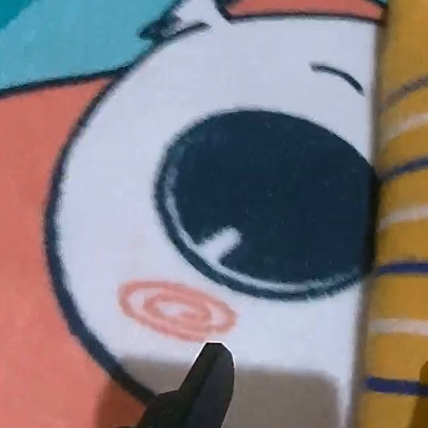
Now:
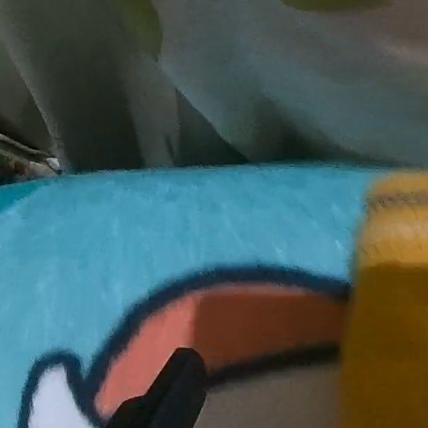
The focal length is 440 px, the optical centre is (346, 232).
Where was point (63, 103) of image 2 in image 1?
out of view
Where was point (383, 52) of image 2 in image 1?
out of view
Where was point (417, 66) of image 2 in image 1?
out of view
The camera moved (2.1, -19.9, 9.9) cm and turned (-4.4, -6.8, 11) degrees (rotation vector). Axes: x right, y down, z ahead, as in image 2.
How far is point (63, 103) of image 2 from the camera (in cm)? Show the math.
In image 1: out of view, so can't triangulate
Estimated depth: about 18.9 cm
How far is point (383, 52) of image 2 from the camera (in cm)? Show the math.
In image 1: out of view, so can't triangulate
Estimated depth: about 10.6 cm
